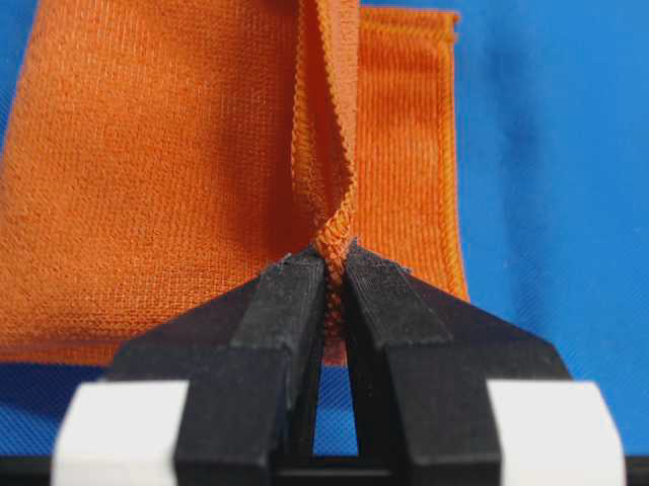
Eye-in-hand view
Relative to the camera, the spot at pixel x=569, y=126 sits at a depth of 23.3cm.
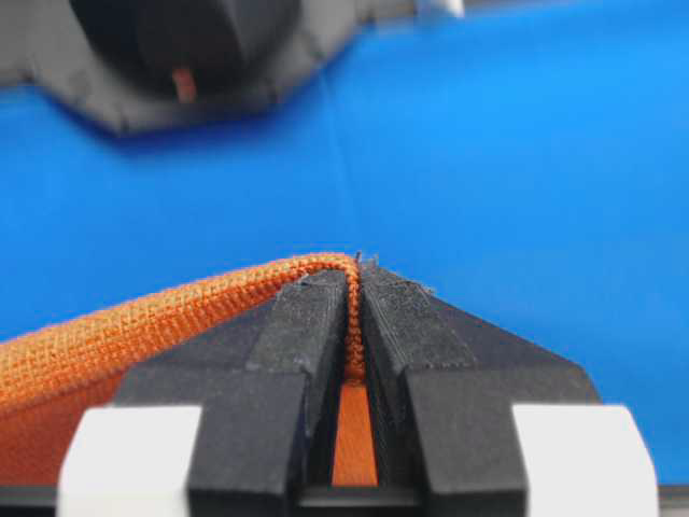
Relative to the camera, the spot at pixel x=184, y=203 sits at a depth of 33.1cm.
